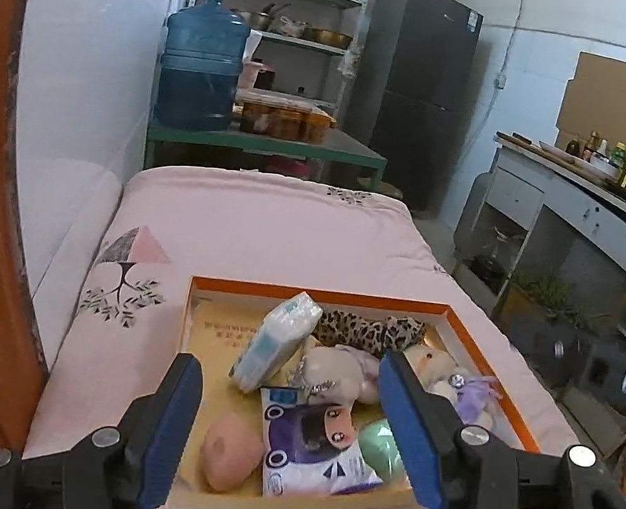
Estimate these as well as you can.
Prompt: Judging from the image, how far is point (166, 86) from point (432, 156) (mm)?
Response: 1875 millimetres

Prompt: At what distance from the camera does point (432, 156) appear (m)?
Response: 2.446 metres

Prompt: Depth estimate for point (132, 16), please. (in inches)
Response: 18.0 inches

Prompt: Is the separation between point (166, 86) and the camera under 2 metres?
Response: yep

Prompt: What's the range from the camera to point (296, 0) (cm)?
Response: 209.2 centimetres

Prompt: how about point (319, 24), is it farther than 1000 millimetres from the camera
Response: yep

